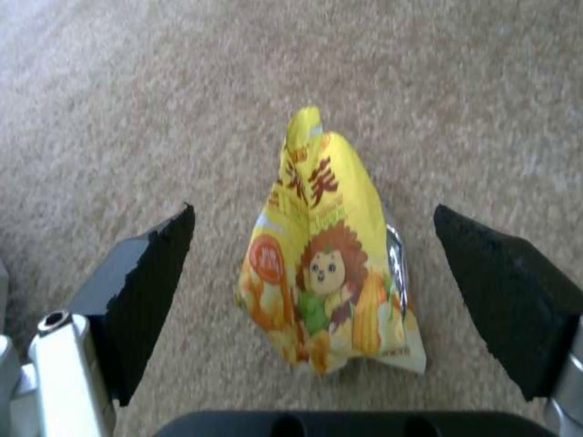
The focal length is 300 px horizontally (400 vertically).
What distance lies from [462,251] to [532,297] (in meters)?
0.029

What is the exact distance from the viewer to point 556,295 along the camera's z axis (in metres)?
0.072

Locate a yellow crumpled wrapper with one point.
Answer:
(328, 266)

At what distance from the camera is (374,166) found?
18.6cm

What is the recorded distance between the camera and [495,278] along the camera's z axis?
0.088 metres

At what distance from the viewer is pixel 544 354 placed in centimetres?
7.3

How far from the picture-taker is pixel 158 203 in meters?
0.223

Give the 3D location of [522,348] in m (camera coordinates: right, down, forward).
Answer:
(0.063, 0.026, 0.079)

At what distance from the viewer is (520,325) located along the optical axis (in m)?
0.080

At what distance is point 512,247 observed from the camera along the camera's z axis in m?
0.087

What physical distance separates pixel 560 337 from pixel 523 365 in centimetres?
1.3

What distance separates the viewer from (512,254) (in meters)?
0.084

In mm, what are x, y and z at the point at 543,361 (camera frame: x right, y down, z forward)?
(63, 27, 73)
